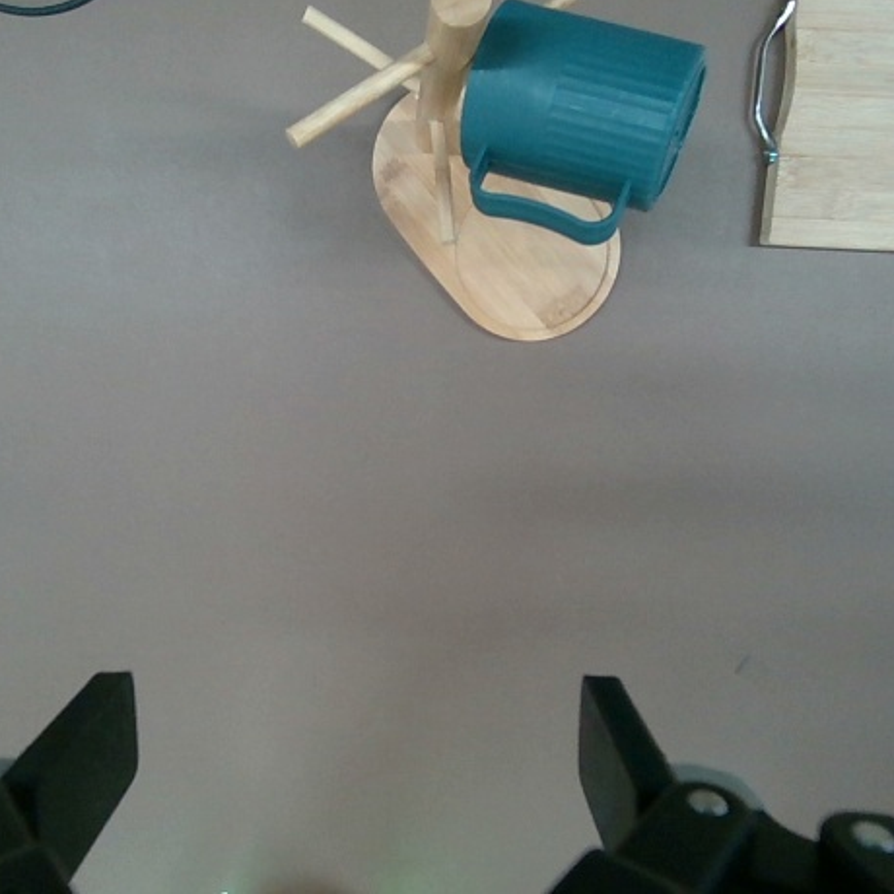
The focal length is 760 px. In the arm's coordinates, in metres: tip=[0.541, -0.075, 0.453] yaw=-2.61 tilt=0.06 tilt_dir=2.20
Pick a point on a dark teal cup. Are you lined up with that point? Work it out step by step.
Dark teal cup: pixel (578, 102)
Going straight down, the gripper lands at: (389, 428)
Gap right in the image ≈ 0.091 m
Gap up in the image ≈ 0.178 m
Image right, in the arm's axes = (cos(yaw), sin(yaw)) = (cos(-2.61), sin(-2.61)) = (-0.862, -0.507)
Image up, in the arm's axes = (-sin(yaw), cos(yaw)) = (0.507, -0.862)
Move = gap right × image right + gap up × image up = 0.091 × (-0.862, -0.507) + 0.178 × (0.507, -0.862) = (0.012, -0.200) m
Goal = tip + move = (0.541, -0.075) + (0.012, -0.200) = (0.553, -0.275) m
Length of the move = √(0.012² + (-0.200)²) = 0.200 m
Lined up (within 0.02 m)? 0.200 ≥ 0.02, so no
